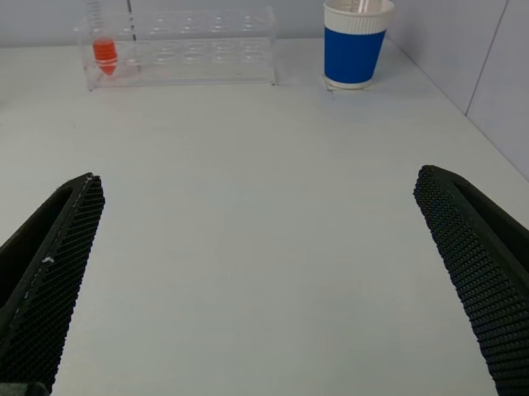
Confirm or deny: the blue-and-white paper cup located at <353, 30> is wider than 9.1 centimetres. no
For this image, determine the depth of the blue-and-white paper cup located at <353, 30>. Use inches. roughly 17.8 inches
